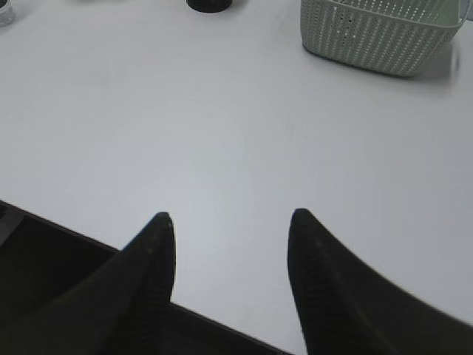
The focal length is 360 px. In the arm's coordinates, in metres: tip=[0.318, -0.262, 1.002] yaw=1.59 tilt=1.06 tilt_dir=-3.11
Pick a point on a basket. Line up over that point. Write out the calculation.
Basket: pixel (384, 33)
Where the gripper would land: (237, 352)
Error right in the picture ≈ 0.181 m
Error up in the picture ≈ 0.326 m
Picture right, in the arm's axes = (cos(yaw), sin(yaw)) = (cos(1.59), sin(1.59)) = (-0.019, 1.000)
Picture up, in the arm's axes = (-sin(yaw), cos(yaw)) = (-1.000, -0.019)
Move = error right × picture right + error up × picture up = 0.181 × (-0.019, 1.000) + 0.326 × (-1.000, -0.019) = (-0.329, 0.175) m
Goal = tip + move = (0.318, -0.262) + (-0.329, 0.175) = (-0.011, -0.087) m
Distance to move = √((-0.329)² + 0.175²) = 0.373 m
Already lined up (within 0.02 m)? 0.373 ≥ 0.02, so no
